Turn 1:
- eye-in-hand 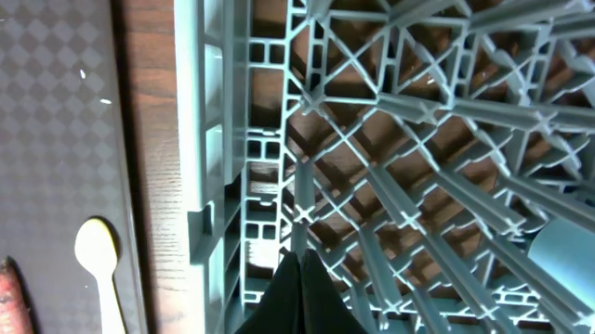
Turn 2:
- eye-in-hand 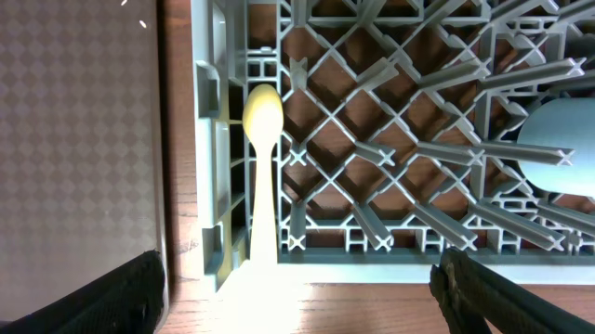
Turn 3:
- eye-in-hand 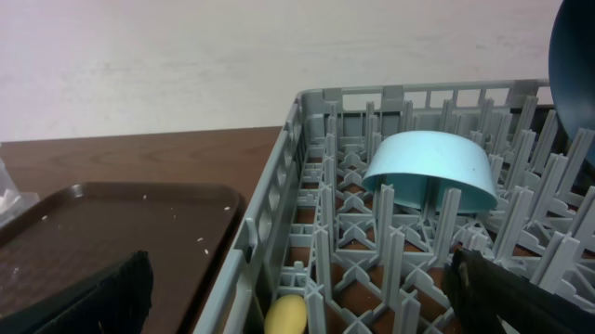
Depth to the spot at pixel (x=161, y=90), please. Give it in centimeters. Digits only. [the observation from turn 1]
22.4
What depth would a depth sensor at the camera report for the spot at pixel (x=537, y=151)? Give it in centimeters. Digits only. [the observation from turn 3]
38.0
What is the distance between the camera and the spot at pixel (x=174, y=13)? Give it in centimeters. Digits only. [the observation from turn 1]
11.7
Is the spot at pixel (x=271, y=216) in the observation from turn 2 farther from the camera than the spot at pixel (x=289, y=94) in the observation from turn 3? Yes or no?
No.
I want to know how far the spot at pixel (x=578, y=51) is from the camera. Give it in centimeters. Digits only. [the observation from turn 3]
32.3
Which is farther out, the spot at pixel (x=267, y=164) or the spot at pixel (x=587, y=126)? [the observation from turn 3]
spot at pixel (x=587, y=126)
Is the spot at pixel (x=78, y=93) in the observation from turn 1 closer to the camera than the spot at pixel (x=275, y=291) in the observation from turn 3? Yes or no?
Yes.
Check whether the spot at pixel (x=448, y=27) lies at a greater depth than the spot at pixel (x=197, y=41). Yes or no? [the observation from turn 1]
Yes.
